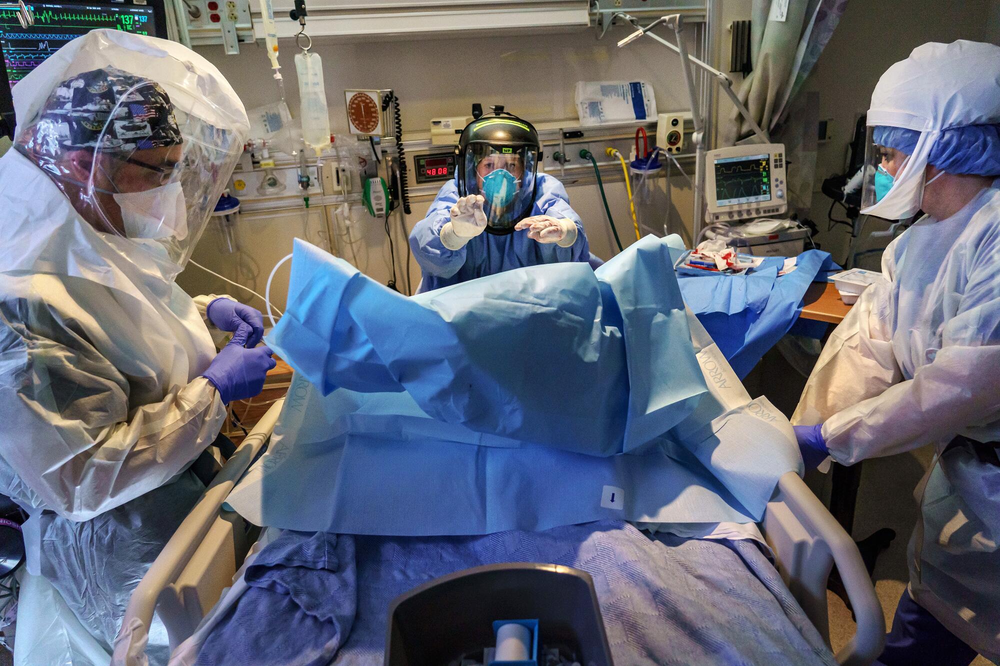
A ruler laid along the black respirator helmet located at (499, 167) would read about 0.31 meters.
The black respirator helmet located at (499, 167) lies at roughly 1.88 meters from the camera.
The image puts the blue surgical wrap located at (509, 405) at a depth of 1.28 meters.
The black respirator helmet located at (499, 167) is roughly 0.21 meters across.
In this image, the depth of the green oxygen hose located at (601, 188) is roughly 2.84 meters.
